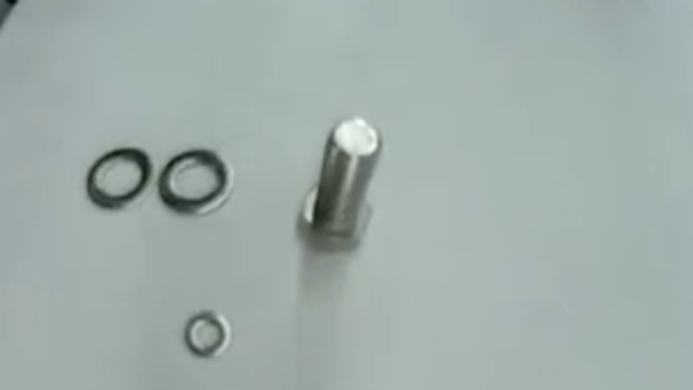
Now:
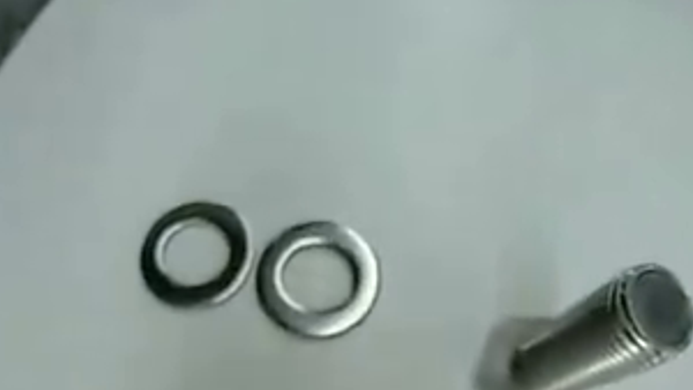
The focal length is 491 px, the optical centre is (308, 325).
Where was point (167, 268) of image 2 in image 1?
[103, 187]
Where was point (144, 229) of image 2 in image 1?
[88, 168]
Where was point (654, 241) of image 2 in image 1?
[435, 134]
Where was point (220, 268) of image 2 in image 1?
[136, 183]
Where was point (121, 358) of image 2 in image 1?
[79, 244]
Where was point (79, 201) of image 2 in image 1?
[43, 159]
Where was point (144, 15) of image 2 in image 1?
[73, 33]
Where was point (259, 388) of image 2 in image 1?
[165, 246]
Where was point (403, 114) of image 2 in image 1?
[248, 79]
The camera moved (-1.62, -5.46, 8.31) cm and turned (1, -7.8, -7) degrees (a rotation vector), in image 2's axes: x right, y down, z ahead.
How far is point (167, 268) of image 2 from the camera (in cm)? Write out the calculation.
Match in image 1: (103, 187)
Lens distortion: too large to triangulate
Depth ~ 14.5 cm
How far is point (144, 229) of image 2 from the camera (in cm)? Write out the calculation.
Match in image 1: (88, 168)
Lens distortion: too large to triangulate
Depth ~ 15.0 cm
